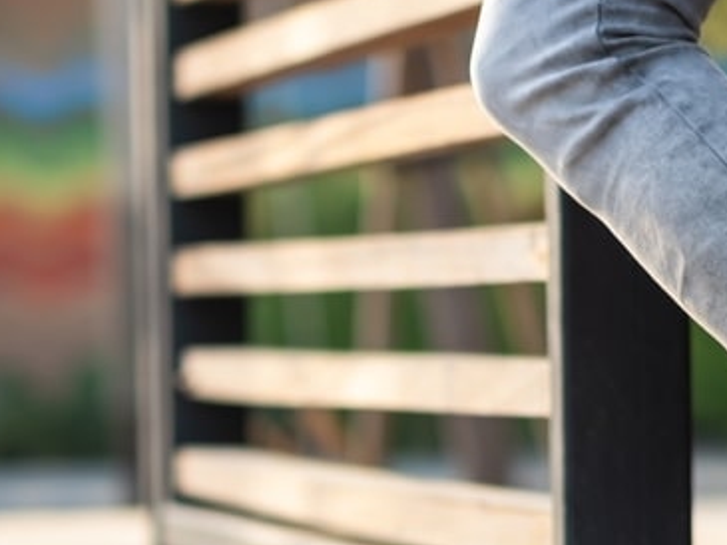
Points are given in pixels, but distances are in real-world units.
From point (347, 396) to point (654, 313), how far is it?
708mm

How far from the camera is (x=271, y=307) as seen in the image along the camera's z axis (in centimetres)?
1113

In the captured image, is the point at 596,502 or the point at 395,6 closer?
the point at 596,502

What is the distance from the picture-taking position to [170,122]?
3.57m

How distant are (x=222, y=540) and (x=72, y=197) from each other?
10.4m

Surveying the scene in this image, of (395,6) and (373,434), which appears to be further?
(373,434)

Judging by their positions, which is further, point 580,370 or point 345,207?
point 345,207

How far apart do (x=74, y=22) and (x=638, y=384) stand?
11630 millimetres

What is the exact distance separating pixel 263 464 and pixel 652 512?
109cm

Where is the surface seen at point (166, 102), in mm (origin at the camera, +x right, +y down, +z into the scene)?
(-282, -244, 3570)

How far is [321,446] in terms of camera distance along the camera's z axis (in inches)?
230

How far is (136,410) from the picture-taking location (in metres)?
7.94

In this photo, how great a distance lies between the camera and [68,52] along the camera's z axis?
1357 centimetres

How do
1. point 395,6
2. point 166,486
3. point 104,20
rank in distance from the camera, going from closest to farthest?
point 395,6 < point 166,486 < point 104,20

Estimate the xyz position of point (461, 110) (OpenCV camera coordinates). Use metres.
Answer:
(0.09, -0.16, 2.36)

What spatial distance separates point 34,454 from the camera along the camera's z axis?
40.6 ft

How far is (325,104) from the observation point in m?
13.0

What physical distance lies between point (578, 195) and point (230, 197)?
1.73 m

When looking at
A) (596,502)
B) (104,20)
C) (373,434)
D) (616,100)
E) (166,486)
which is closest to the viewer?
(616,100)

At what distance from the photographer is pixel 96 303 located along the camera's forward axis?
1341 centimetres

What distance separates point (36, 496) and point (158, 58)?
22.6 ft

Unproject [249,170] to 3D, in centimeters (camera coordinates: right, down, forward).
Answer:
(-15, -13, 318)

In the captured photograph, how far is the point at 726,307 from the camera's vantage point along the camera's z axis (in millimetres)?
1723
